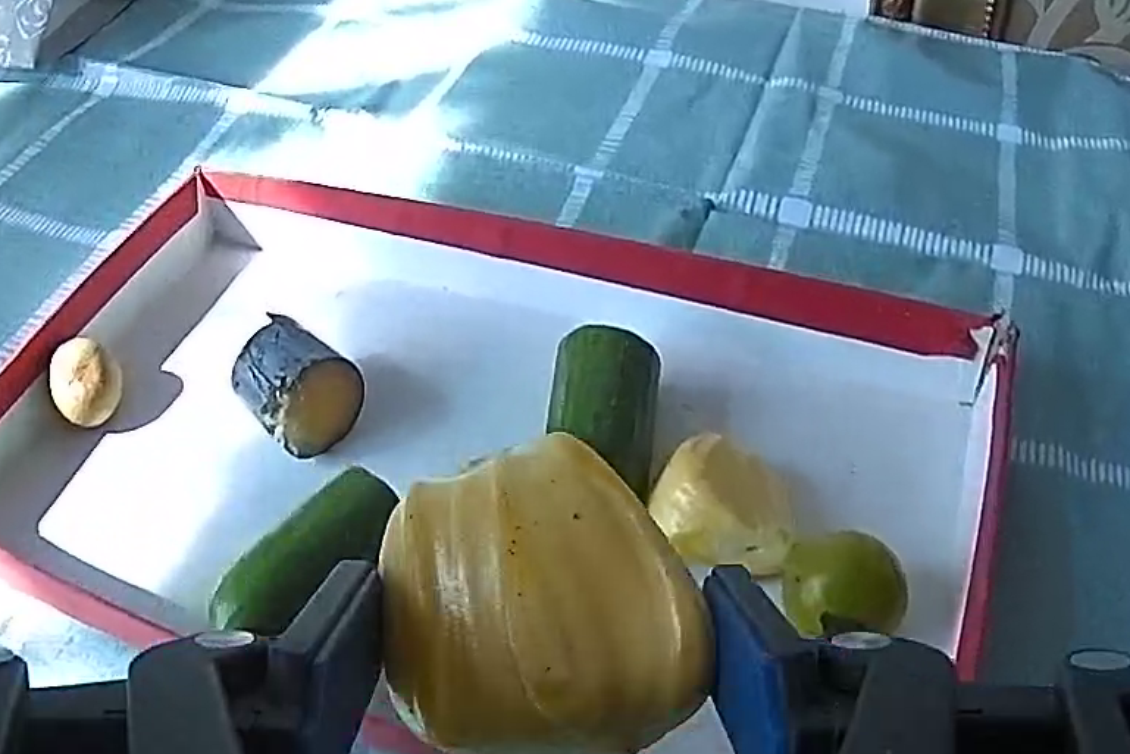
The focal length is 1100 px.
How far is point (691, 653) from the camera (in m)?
0.128
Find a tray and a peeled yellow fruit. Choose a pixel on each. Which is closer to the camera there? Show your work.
Tray: pixel (873, 396), depth ~ 36.2 cm
Peeled yellow fruit: pixel (717, 501), depth ~ 30.2 cm
Comparison: 30.2 < 36.2
Closer: peeled yellow fruit
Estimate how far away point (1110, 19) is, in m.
0.570
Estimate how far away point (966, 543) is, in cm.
31.4
